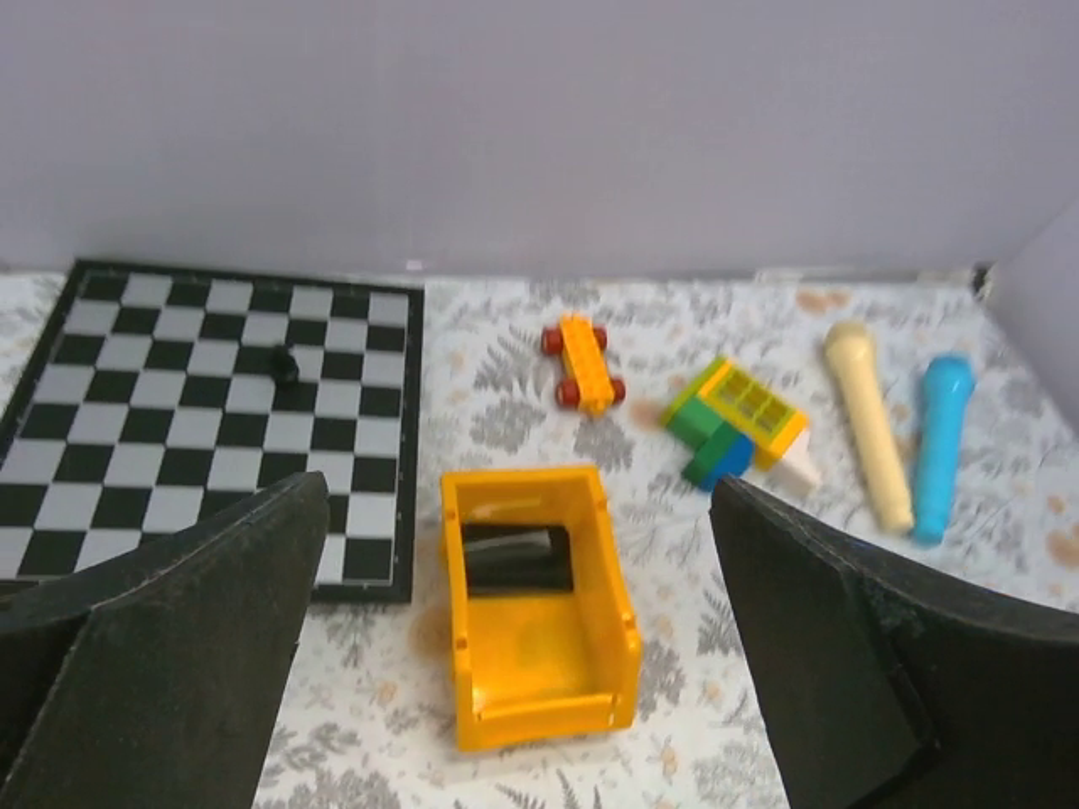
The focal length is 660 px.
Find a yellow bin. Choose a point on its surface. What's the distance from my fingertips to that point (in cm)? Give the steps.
Where the fingertips would meet: at (518, 490), depth ≈ 14.9 cm
Yellow bin: at (536, 676), depth ≈ 48.1 cm
Forward = object depth - fingertip depth = 48.1 - 14.9 = 33.2 cm
Right of the fingertips ≈ 0.9 cm
Down from the fingertips ≈ 17.7 cm
Total distance = √(forward² + right² + down²) = √(33.2² + 0.9² + 17.7²) = 37.6 cm
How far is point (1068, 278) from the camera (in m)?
0.798
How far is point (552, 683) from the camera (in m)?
0.481
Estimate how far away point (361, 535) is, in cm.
50.0
